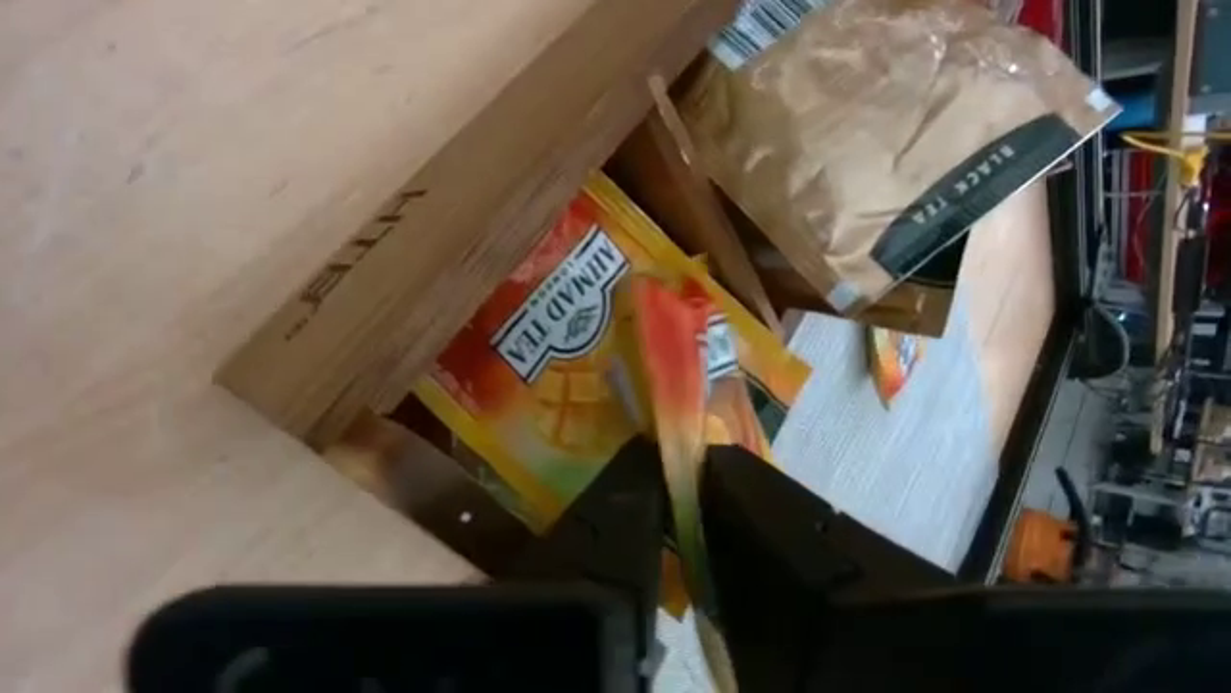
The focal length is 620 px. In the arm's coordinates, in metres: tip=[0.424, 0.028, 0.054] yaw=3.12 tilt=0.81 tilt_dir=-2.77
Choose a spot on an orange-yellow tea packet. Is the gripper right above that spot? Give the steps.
Orange-yellow tea packet: at (664, 393)
Going straight down, the gripper lands at: (499, 412)
Offset right in the picture ≈ -0.012 m (measured parallel to the ground, though from here the point appears right of the landing spot)
Offset up in the picture ≈ 0.013 m
Picture right, in the arm's axes = (cos(yaw), sin(yaw)) = (cos(3.12), sin(3.12)) = (-1.000, 0.022)
Picture up, in the arm's axes = (-sin(yaw), cos(yaw)) = (-0.022, -1.000)
Move = offset right × picture right + offset up × picture up = -0.012 × (-1.000, 0.022) + 0.013 × (-0.022, -1.000) = (0.012, -0.013) m
Target = tip + move = (0.424, 0.028) + (0.012, -0.013) = (0.436, 0.015) m
Length of the move = √(0.012² + (-0.013)²) = 0.018 m
Lined up (within 0.02 m)? 0.018 < 0.02, so yes
